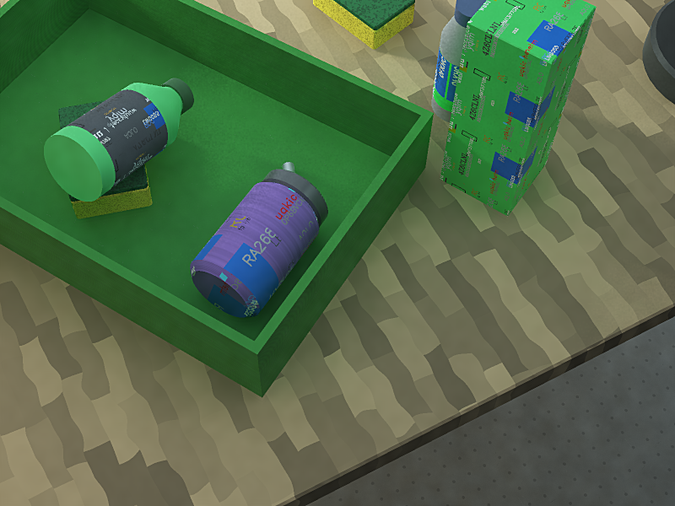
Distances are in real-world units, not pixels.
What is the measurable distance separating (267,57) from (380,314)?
0.25 meters

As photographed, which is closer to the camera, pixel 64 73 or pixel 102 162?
pixel 102 162

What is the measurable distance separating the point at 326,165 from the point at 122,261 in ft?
0.65

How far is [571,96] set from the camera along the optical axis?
93.4 centimetres

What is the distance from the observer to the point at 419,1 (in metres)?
1.00

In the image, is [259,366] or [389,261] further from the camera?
[389,261]

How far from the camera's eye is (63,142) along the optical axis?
2.497 feet

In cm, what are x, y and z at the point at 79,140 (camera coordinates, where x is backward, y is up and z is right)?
(-75.4, 8.5, -19.4)

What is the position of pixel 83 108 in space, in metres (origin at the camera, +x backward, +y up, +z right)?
(-0.871, 0.126, -0.222)

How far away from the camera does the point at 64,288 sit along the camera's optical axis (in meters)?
0.82

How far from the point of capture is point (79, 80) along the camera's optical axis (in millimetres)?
931

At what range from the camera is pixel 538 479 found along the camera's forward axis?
1.40 meters

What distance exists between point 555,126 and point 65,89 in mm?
445

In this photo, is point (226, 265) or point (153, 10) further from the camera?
point (153, 10)

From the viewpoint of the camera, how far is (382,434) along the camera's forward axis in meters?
0.75

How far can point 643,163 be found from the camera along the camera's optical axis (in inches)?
35.21

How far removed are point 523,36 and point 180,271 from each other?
13.04 inches
